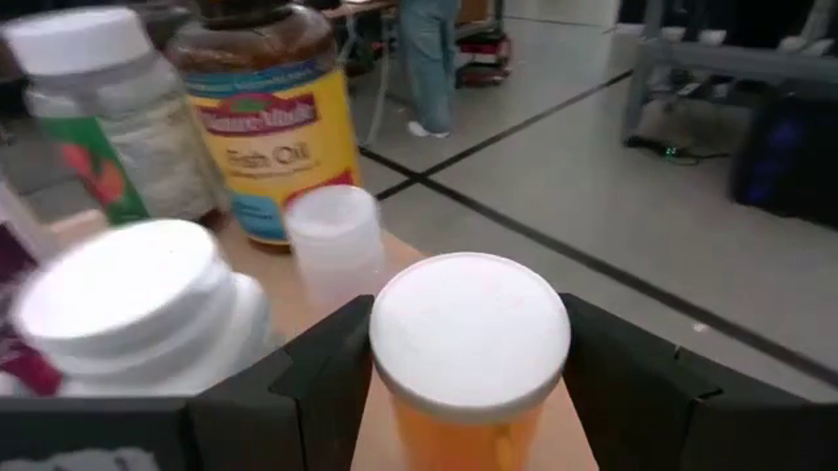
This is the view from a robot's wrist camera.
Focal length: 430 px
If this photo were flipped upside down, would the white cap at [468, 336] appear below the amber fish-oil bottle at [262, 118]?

no

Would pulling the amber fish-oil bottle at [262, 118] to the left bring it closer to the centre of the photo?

no

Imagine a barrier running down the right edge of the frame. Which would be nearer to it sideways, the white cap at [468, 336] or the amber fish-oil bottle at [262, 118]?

the white cap

